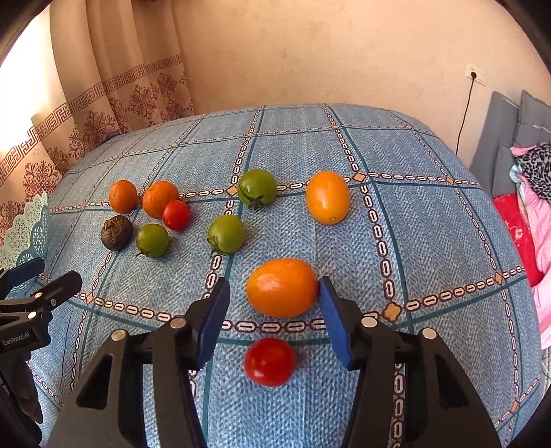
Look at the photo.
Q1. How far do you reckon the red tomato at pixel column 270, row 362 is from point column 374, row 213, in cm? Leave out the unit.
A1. 13.8

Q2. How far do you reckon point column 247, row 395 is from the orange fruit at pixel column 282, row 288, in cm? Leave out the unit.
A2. 7.0

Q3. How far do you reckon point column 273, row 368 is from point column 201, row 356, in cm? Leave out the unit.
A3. 4.2

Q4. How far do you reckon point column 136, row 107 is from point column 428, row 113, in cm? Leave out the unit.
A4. 133.0

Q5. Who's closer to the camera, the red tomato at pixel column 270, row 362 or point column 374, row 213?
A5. red tomato at pixel column 270, row 362

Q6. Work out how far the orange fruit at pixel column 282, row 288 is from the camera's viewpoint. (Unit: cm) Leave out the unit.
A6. 10.8

